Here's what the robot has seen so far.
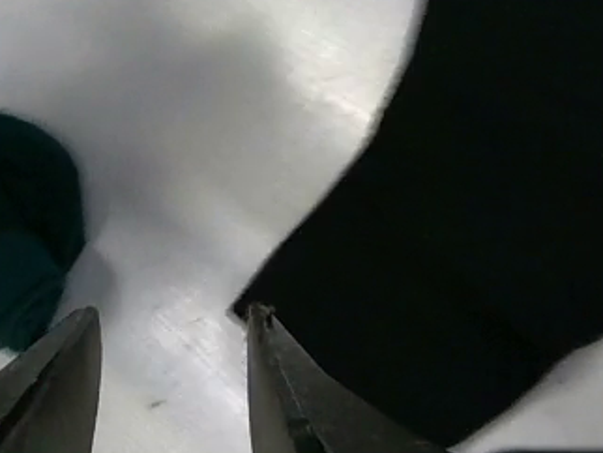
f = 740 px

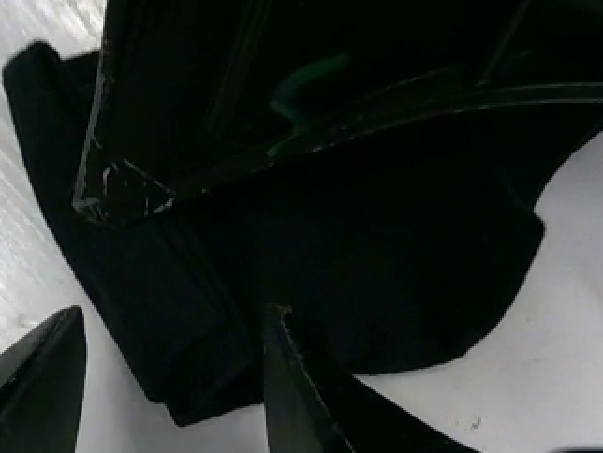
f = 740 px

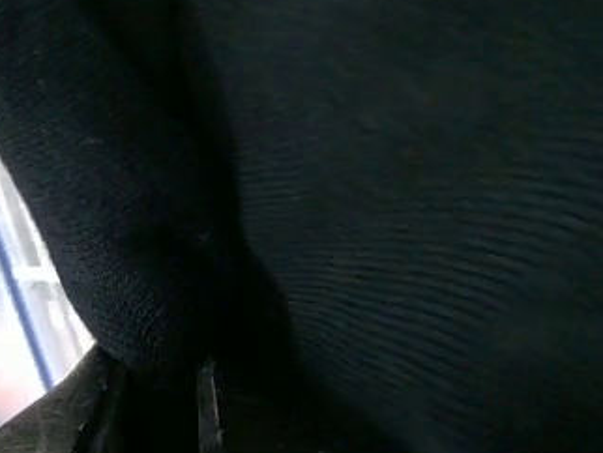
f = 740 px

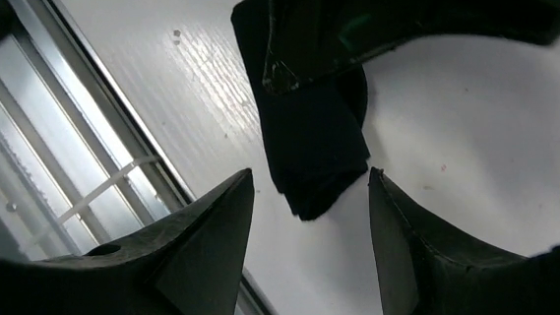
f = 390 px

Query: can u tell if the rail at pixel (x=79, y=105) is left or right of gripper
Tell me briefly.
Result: Left, judging by the image.
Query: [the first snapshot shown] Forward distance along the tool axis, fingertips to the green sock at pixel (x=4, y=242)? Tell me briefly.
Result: The green sock at pixel (x=4, y=242) is 9.9 centimeters ahead.
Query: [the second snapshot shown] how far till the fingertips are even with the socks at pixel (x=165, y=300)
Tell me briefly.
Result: Roughly 1.8 centimeters ahead of the tips.
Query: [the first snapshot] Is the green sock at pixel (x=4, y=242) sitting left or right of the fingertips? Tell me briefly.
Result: That's left.
